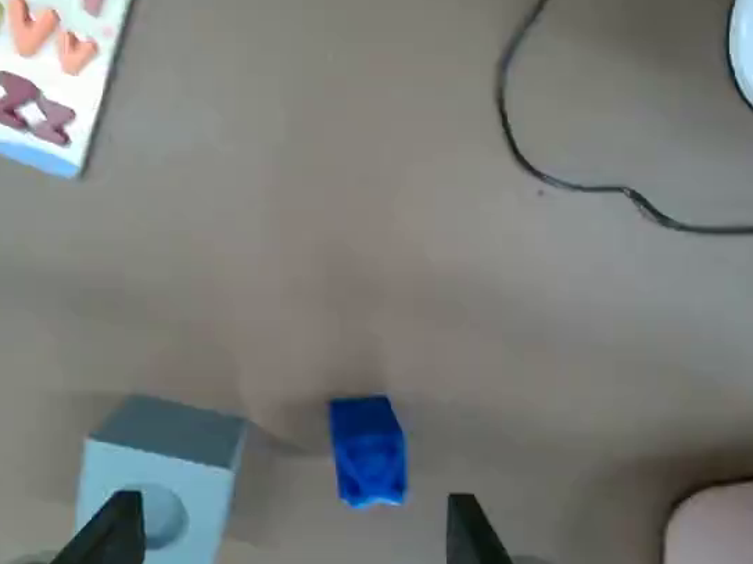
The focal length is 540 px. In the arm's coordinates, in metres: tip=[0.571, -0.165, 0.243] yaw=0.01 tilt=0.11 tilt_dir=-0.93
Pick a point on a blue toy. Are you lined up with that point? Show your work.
Blue toy: at (366, 431)
Where the gripper would land: (299, 325)
Error right in the picture ≈ 0.043 m
Error up in the picture ≈ -0.060 m
Picture right, in the arm's axes = (cos(yaw), sin(yaw)) = (cos(0.01), sin(0.01)) = (1.000, 0.010)
Picture up, in the arm's axes = (-sin(yaw), cos(yaw)) = (-0.010, 1.000)
Move = error right · picture right + error up · picture up = 0.043 · (1.000, 0.010) + (-0.060) · (-0.010, 1.000) = (0.044, -0.060) m
Target = tip + move = (0.571, -0.165) + (0.044, -0.060) = (0.615, -0.225) m
Length of the move = √(0.044² + (-0.060)²) = 0.074 m
Lined up (within 0.02 m)? 0.074 ≥ 0.02, so no
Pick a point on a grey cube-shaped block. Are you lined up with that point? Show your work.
Grey cube-shaped block: at (168, 451)
Where the gripper would land: (299, 325)
Error right in the picture ≈ -0.083 m
Error up in the picture ≈ -0.063 m
Picture right, in the arm's axes = (cos(yaw), sin(yaw)) = (cos(0.01), sin(0.01)) = (1.000, 0.010)
Picture up, in the arm's axes = (-sin(yaw), cos(yaw)) = (-0.010, 1.000)
Move = error right · picture right + error up · picture up = -0.083 · (1.000, 0.010) + (-0.063) · (-0.010, 1.000) = (-0.082, -0.064) m
Target = tip + move = (0.571, -0.165) + (-0.082, -0.064) = (0.489, -0.229) m
Length of the move = √((-0.082)² + (-0.064)²) = 0.104 m
Lined up (within 0.02 m)? 0.104 ≥ 0.02, so no
